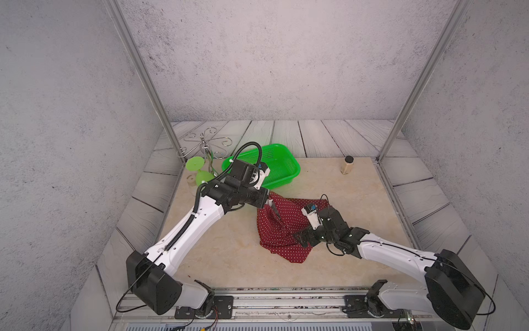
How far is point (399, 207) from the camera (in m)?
1.075
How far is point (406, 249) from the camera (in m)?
0.508
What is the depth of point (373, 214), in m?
1.004
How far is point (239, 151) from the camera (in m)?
0.591
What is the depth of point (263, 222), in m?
0.790
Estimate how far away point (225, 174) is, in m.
0.595
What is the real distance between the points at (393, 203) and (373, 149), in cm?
34.3
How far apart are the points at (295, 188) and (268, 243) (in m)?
0.345
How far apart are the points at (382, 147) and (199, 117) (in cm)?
103.3
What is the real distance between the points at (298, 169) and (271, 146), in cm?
22.5
